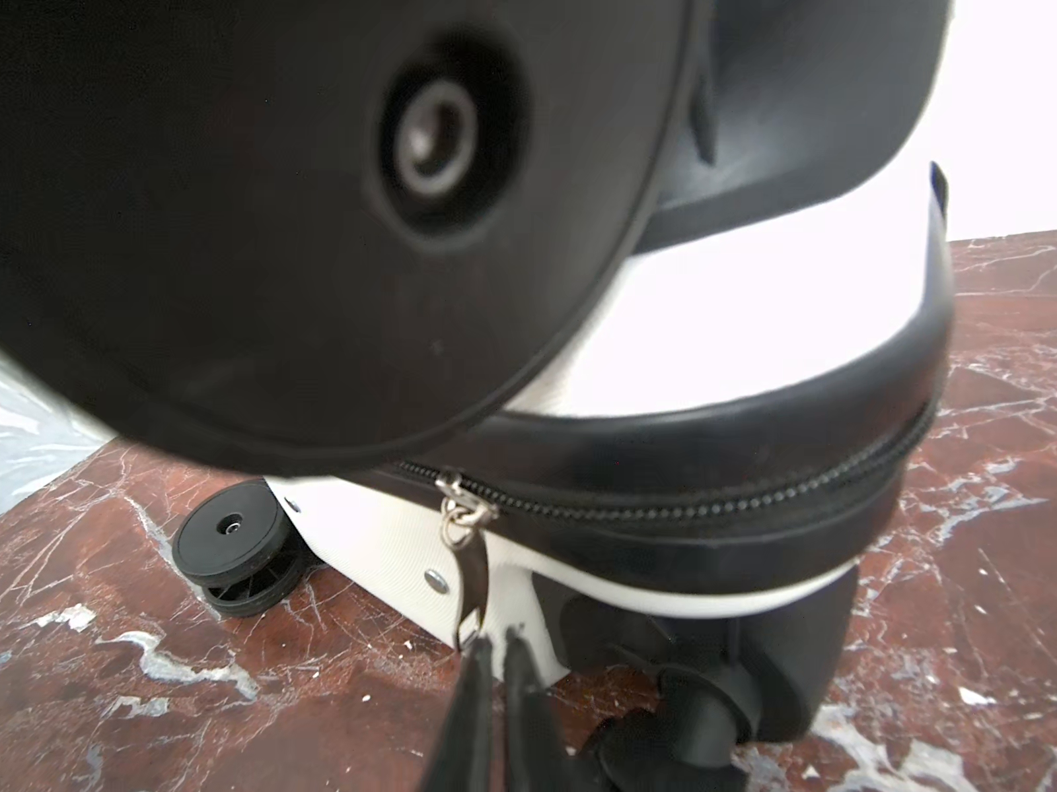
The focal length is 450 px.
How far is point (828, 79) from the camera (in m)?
0.059
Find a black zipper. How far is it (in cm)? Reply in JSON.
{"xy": [880, 457], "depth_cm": 7.5}
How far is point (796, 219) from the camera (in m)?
0.064
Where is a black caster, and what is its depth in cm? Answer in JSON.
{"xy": [241, 551], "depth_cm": 21.0}
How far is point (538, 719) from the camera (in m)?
0.069
